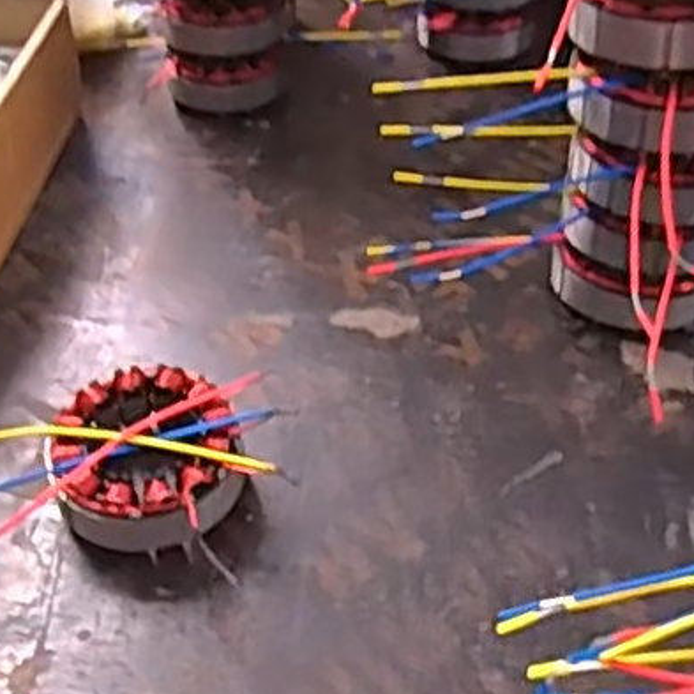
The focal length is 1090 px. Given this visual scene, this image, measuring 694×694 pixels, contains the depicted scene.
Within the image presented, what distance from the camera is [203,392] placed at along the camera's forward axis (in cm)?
50.3

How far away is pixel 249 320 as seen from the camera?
592 millimetres

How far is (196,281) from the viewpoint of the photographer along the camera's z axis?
617 mm

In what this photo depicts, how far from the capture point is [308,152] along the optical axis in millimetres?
714

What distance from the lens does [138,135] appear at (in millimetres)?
722

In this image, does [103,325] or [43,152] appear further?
[43,152]

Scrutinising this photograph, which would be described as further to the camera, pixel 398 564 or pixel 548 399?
pixel 548 399

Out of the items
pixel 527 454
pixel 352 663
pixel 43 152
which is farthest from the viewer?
pixel 43 152

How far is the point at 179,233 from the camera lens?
2.123ft

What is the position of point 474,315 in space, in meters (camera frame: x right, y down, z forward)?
(0.068, -0.018, 0.595)

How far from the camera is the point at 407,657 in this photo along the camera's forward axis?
1.462 ft

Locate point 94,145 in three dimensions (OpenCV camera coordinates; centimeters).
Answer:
(-17.1, -13.6, 71.9)

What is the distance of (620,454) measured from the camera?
0.523 metres

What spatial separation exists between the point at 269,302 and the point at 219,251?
54 mm

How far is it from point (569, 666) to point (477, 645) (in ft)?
0.276

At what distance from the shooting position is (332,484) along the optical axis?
19.88 inches

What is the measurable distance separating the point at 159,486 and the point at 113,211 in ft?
0.828

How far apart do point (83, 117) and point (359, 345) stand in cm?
29.6

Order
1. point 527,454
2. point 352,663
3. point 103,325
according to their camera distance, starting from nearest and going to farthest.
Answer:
1. point 352,663
2. point 527,454
3. point 103,325

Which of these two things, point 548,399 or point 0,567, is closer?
point 0,567

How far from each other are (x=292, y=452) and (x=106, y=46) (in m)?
0.417

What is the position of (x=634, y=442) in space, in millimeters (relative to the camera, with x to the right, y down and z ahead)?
(135, 44, 528)

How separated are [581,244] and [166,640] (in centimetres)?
28.2
